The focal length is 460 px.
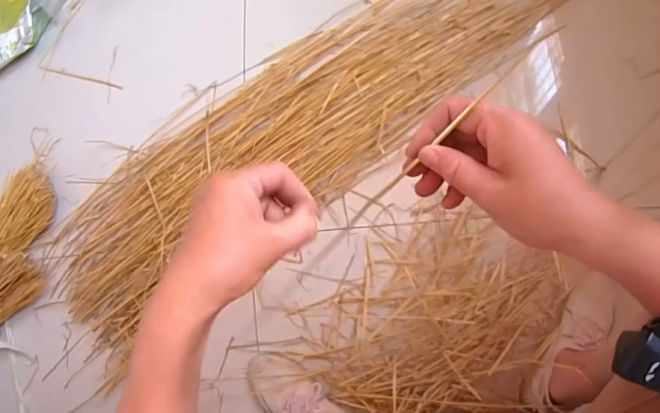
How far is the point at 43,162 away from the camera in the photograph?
0.81 m

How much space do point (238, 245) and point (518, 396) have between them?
1.796ft

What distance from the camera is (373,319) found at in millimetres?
670

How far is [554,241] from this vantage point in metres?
0.23

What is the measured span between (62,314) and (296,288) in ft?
1.63

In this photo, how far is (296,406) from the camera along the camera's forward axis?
0.63 meters

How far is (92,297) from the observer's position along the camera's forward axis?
2.429 ft

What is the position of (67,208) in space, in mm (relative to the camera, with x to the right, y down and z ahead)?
(-527, -8, 818)

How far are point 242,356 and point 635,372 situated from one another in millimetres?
610

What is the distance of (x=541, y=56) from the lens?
6.045 ft

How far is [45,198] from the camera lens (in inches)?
30.41

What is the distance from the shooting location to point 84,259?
2.546 ft

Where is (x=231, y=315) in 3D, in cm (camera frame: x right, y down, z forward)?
(-16.3, 17.5, 72.6)

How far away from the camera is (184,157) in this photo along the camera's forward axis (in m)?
0.75

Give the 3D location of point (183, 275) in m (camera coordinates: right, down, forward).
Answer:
(-0.088, 0.040, 0.266)
